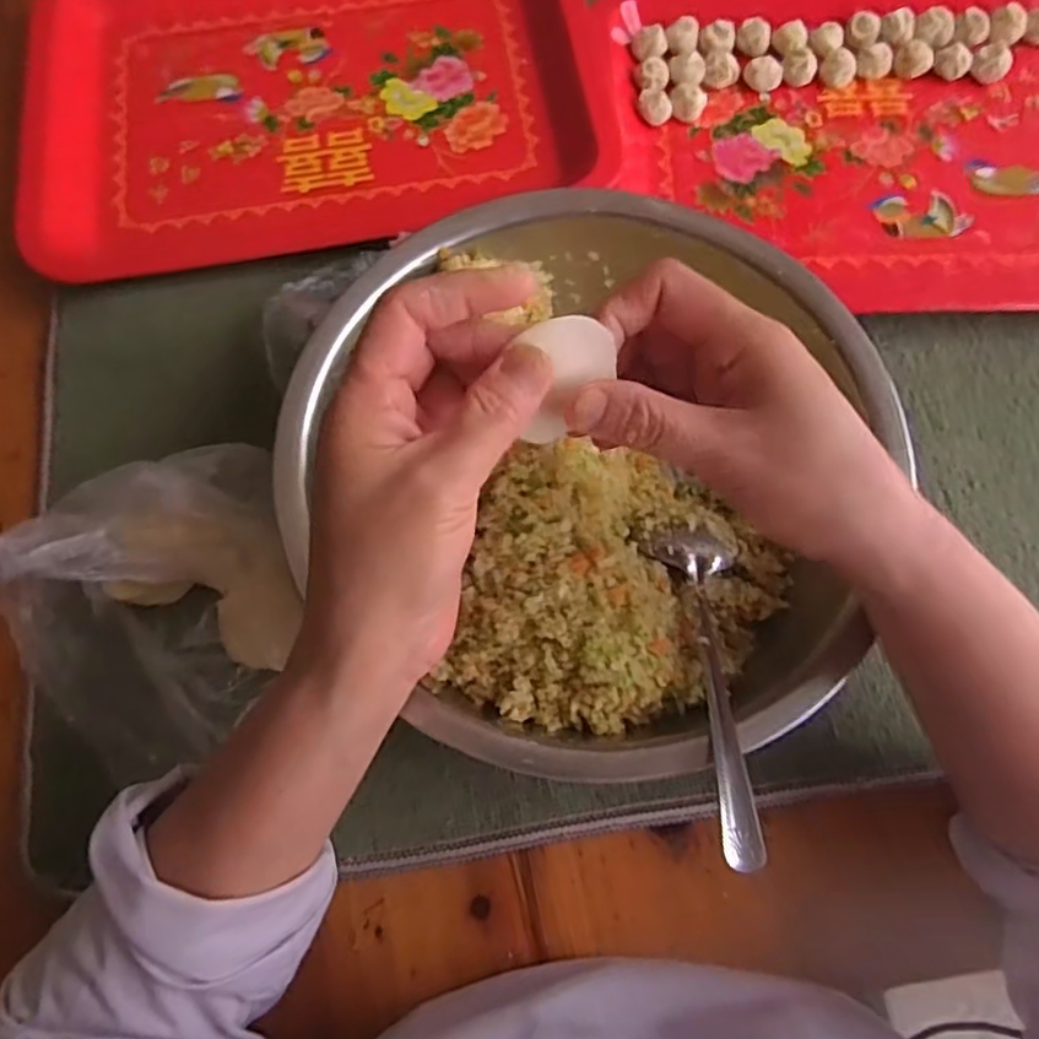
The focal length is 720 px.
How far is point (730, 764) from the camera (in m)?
0.30
